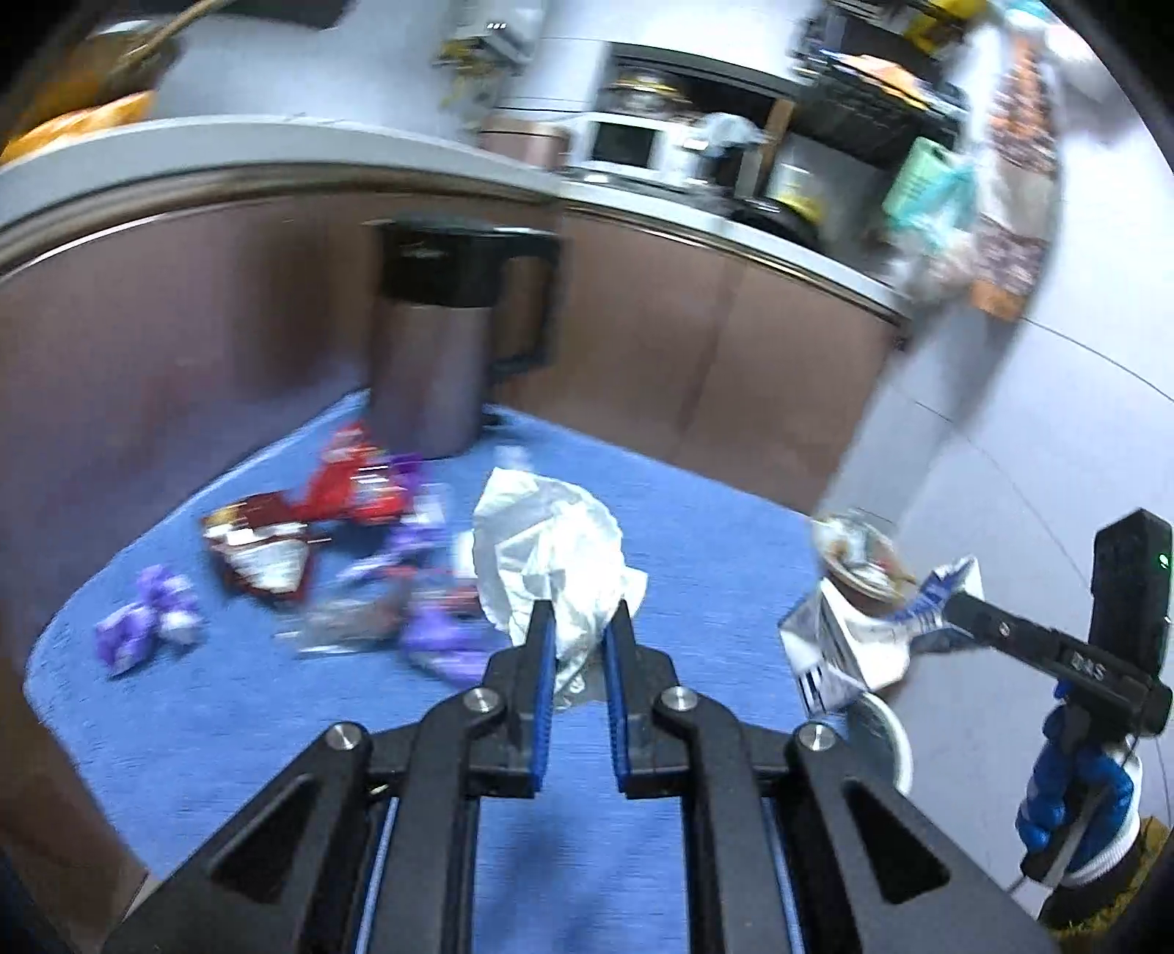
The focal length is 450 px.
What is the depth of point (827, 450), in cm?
108.2
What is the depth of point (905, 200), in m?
0.64
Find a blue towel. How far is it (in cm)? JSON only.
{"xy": [580, 869], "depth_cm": 17.7}
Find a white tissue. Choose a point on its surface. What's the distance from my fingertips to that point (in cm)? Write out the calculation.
Where the fingertips would meet: at (579, 611), depth ≈ 13.1 cm
White tissue: at (544, 538), depth ≈ 11.6 cm
Ahead = object depth - fingertip depth = 11.6 - 13.1 = -1.5 cm
Right of the fingertips ≈ -0.9 cm
Down from the fingertips ≈ -2.3 cm
Total distance = sqrt(ahead^2 + right^2 + down^2) = sqrt((-1.5)^2 + (-0.9)^2 + (-2.3)^2) = 2.9 cm
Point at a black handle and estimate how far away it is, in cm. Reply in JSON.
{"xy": [519, 243], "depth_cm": 38.7}
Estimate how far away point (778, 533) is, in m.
0.48
